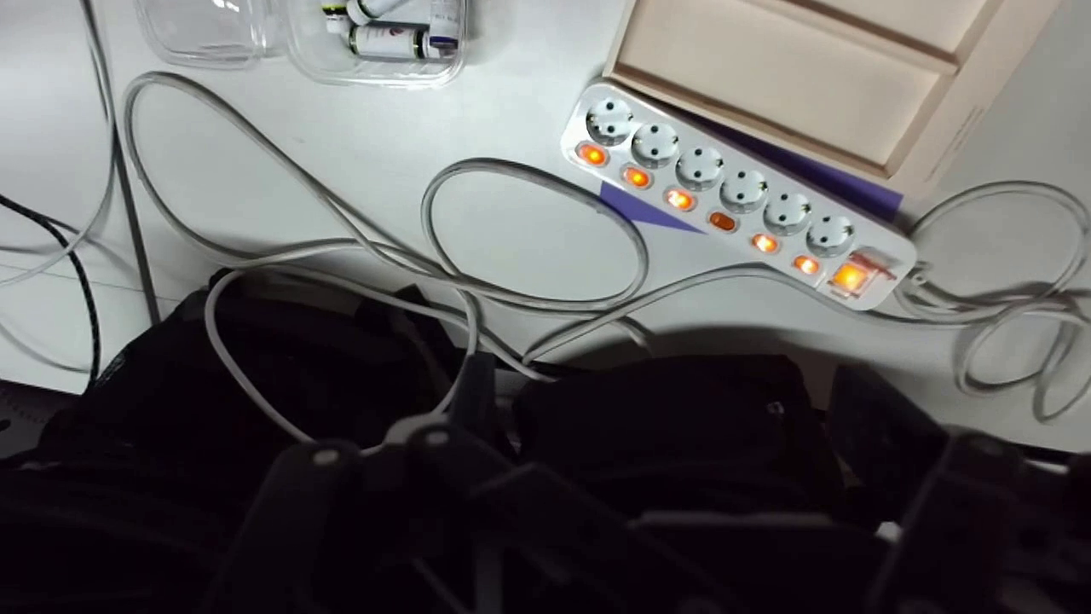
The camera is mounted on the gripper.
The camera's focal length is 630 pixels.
If you measured the white power strip at x=782, y=224 with a tape, what would you get along its longest side, in cm? -> 31.3
How wide is the white power strip at x=782, y=224, so I know how far to open the claw, in cm? -> 7.2
Range to the white power strip at x=782, y=224, in cm? -> 54.0
